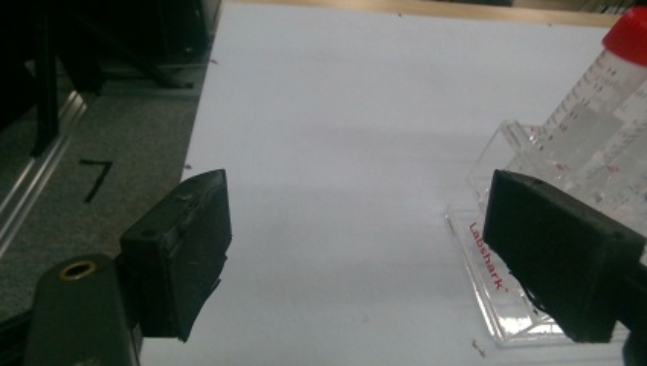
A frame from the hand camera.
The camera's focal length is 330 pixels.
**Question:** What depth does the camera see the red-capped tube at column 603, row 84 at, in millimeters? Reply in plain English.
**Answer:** Along the camera's viewing axis, the red-capped tube at column 603, row 84 is 117 mm out.

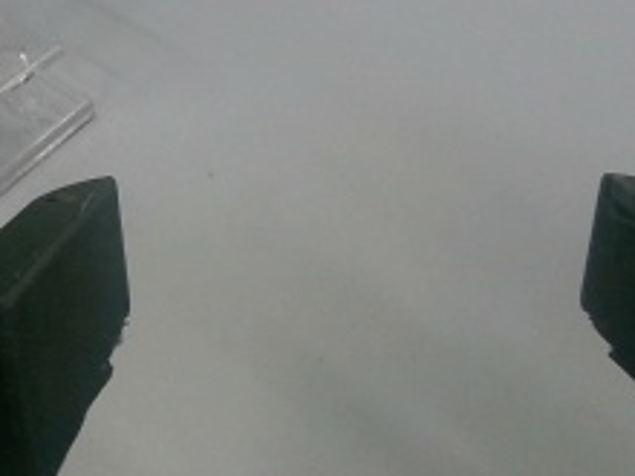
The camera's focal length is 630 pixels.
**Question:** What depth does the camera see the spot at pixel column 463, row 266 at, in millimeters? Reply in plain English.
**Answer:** Along the camera's viewing axis, the spot at pixel column 463, row 266 is 192 mm out.

